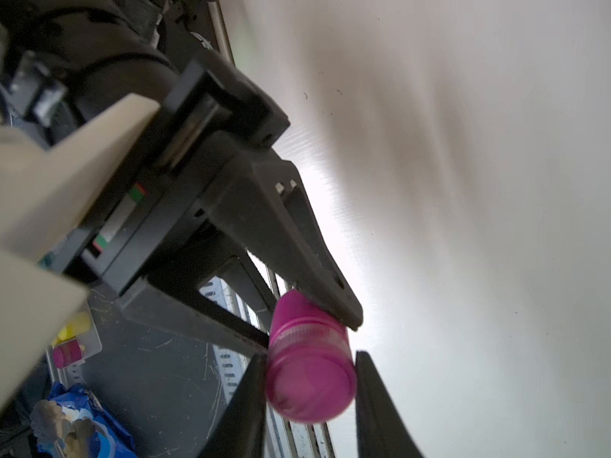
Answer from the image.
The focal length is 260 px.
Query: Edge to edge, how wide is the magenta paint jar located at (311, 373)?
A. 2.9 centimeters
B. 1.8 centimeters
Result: A.
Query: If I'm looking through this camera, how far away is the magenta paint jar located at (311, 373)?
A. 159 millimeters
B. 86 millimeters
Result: B.
